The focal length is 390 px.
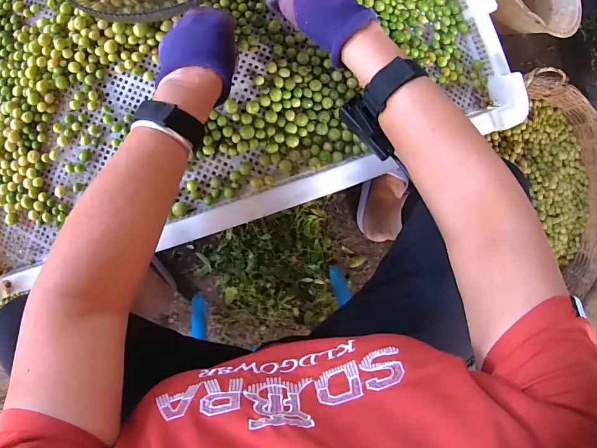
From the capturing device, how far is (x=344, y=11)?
1.059 ft

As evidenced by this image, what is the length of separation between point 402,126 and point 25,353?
34.7cm

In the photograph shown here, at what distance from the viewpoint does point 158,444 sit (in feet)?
0.657

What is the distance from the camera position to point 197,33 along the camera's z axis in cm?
33.2

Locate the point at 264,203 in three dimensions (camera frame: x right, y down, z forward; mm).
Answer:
(-38, -23, 431)

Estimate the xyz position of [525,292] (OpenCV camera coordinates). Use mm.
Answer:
(164, 49, 235)

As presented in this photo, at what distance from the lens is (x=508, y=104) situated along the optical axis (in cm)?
44.4

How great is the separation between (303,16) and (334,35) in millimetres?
38

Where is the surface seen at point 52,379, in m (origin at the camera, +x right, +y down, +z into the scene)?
(-0.146, 0.104, 0.193)

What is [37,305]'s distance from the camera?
0.225m

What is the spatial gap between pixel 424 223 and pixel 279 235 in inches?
16.59

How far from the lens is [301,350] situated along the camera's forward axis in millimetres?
305

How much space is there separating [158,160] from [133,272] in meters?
0.096

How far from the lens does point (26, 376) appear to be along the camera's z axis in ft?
0.625

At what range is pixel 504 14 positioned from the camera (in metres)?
0.674

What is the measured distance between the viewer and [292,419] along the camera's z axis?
0.223 meters
